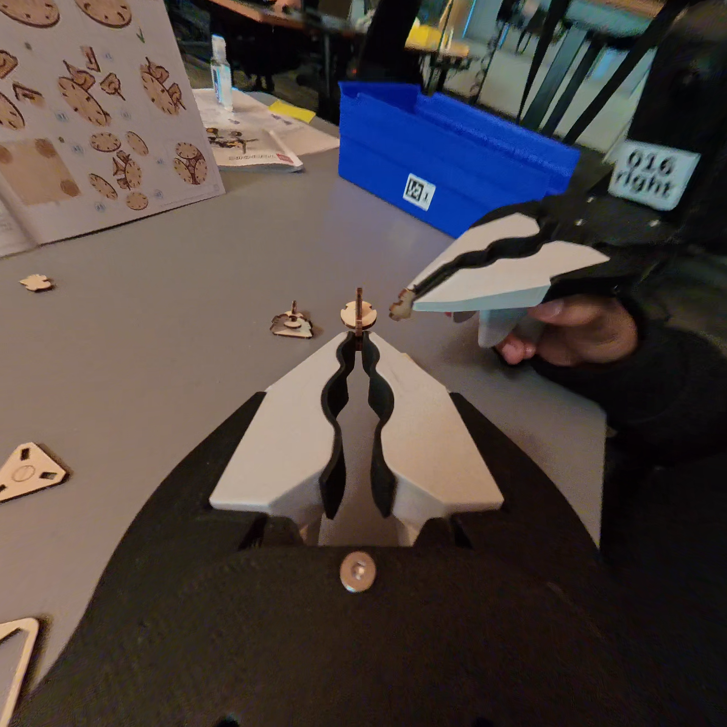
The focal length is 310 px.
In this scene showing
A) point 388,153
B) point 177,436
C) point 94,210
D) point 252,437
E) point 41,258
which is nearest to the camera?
point 252,437

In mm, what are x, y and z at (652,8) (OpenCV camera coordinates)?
(908, -1115, 959)

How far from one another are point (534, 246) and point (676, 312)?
2662 millimetres

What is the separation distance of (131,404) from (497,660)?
20.6 cm

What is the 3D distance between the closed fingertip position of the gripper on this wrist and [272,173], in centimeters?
37.3

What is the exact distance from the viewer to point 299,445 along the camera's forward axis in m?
0.078

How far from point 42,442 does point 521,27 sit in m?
2.070

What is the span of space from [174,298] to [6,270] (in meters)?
0.110

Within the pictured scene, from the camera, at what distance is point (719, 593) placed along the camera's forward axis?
0.158m

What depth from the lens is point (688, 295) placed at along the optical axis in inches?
89.73

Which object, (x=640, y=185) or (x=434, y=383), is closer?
(x=434, y=383)

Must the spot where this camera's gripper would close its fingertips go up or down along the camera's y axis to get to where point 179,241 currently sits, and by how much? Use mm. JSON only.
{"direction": "up", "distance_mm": 97}

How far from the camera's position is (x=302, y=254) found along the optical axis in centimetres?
31.0

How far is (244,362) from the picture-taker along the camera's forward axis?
21.2 centimetres

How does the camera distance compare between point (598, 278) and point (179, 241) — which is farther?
point (179, 241)

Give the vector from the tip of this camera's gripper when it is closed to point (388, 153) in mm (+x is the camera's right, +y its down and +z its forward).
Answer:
(31, -252, 233)

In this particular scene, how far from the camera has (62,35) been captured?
0.714 feet

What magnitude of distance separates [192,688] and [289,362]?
0.624 ft

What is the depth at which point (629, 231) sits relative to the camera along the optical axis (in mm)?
166

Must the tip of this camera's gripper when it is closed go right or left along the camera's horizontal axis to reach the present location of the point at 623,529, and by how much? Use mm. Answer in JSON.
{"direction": "right", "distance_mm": 172}

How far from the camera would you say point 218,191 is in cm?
34.2

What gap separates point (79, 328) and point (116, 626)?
22.2 cm

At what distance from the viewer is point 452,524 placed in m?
0.062

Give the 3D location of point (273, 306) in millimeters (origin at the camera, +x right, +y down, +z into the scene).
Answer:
(-74, -47, 253)

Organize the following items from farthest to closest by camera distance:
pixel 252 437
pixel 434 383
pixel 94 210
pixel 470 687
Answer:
pixel 94 210, pixel 434 383, pixel 252 437, pixel 470 687

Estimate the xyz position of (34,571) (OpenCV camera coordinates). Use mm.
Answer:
(-136, 86, 126)

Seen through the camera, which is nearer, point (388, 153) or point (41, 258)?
point (41, 258)
